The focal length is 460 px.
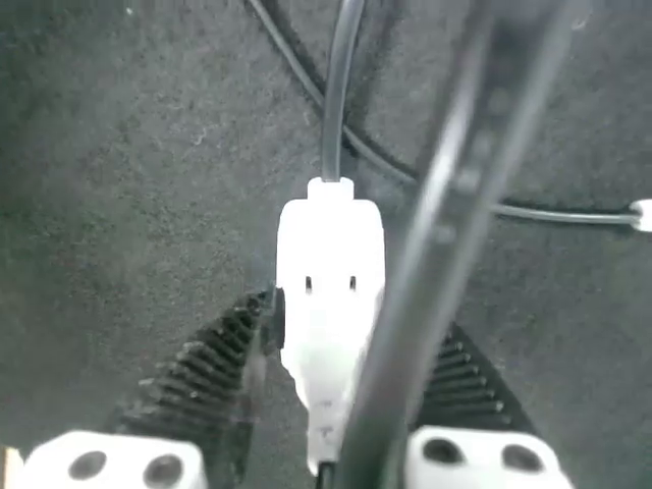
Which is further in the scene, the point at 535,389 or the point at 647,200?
the point at 535,389

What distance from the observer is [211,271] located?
145 millimetres

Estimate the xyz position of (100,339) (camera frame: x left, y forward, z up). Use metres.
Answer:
(0.075, 0.159, -0.035)

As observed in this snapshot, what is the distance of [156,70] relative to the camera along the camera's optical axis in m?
0.119

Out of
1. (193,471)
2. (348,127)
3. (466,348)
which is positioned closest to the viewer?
(193,471)

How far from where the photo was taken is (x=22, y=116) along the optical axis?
0.411 feet

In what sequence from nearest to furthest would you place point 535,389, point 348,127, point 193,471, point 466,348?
1. point 193,471
2. point 466,348
3. point 348,127
4. point 535,389

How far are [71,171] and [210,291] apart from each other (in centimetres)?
5.3

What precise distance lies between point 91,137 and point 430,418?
0.111 meters

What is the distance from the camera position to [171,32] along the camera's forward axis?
11.4cm

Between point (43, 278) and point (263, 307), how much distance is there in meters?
0.080

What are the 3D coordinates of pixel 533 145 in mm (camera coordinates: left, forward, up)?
(-57, 124, 25)

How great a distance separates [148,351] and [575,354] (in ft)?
0.475

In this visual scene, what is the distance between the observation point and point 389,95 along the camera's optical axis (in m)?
0.119

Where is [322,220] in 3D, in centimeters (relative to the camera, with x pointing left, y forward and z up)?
(-0.1, 12.1, 0.5)

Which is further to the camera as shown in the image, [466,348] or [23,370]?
[23,370]

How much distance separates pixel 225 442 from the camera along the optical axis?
0.277 feet

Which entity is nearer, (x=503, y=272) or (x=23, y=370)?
(x=503, y=272)

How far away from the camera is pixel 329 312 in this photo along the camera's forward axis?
4.67 inches

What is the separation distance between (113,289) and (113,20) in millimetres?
80

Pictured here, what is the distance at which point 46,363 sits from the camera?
165 mm

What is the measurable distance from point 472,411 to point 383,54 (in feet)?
0.274

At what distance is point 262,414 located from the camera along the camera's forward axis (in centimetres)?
17.3
